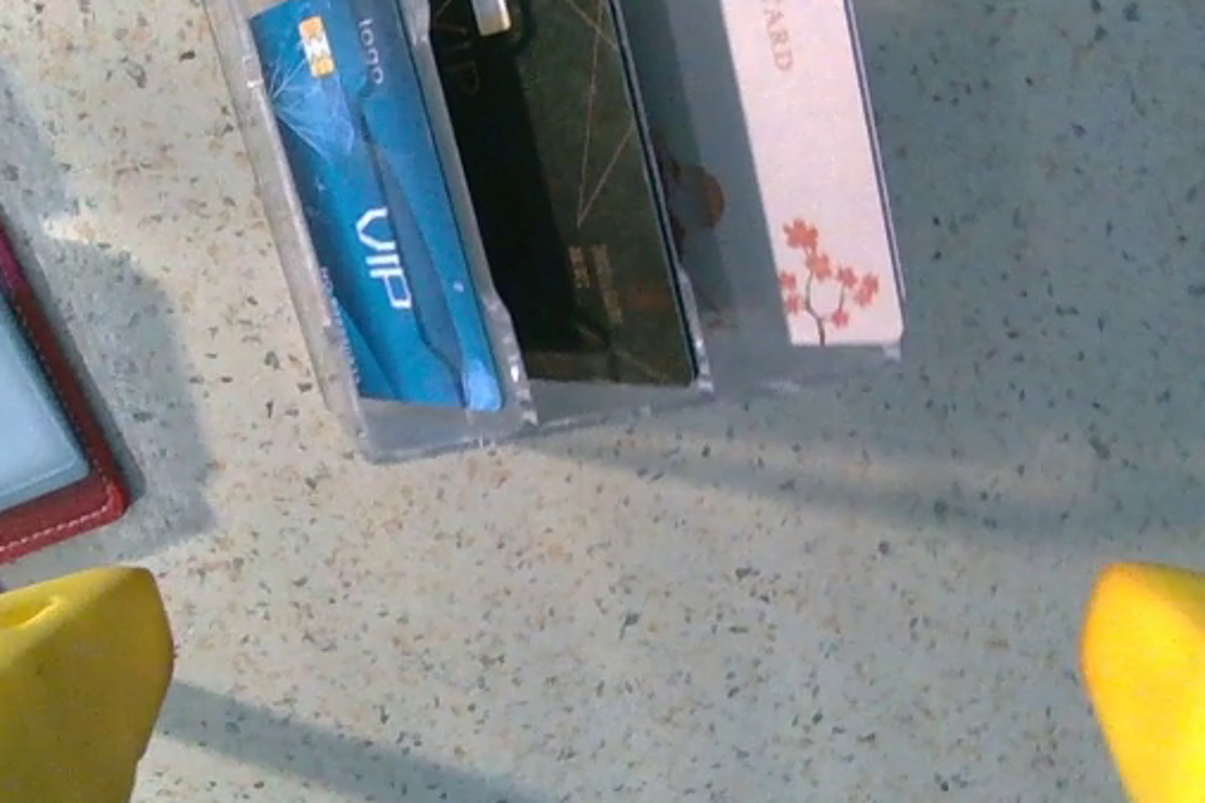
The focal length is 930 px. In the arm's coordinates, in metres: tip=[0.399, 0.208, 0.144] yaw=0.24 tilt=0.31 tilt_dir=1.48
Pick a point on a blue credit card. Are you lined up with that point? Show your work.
Blue credit card: pixel (338, 70)
Spot straight below the gripper: (574, 370)
Error right in the picture: about -0.043 m
Error up in the picture: about 0.059 m
Picture right, in the arm's axes = (cos(yaw), sin(yaw)) = (cos(0.24), sin(0.24)) = (0.971, 0.238)
Picture up, in the arm's axes = (-sin(yaw), cos(yaw)) = (-0.238, 0.971)
Move = error right * picture right + error up * picture up = -0.043 * (0.971, 0.238) + 0.059 * (-0.238, 0.971) = (-0.056, 0.047) m
Target = tip + move = (0.399, 0.208) + (-0.056, 0.047) = (0.343, 0.255) m
Distance to move = sqrt((-0.056)^2 + 0.047^2) = 0.073 m
Lined up (within 0.02 m)? 0.073 >= 0.02, so no
